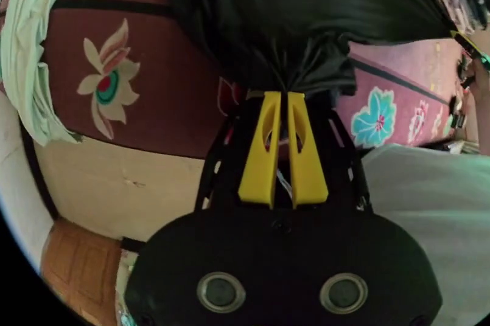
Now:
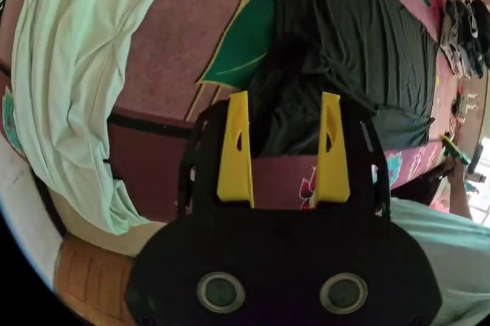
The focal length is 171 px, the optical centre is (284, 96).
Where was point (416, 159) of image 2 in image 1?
[416, 113]
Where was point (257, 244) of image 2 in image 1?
on the gripper
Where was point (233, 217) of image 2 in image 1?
on the gripper
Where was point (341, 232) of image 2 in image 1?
on the gripper
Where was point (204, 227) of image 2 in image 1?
on the gripper
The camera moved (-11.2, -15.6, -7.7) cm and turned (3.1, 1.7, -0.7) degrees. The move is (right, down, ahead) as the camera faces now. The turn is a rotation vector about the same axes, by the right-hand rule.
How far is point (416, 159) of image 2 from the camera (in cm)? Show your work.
In image 1: (416, 113)
Lens distortion: too large to triangulate
Depth ≈ 50.1 cm
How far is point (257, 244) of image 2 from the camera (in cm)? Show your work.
In image 1: it moves with the camera, so can't triangulate
Depth ≈ 4.1 cm
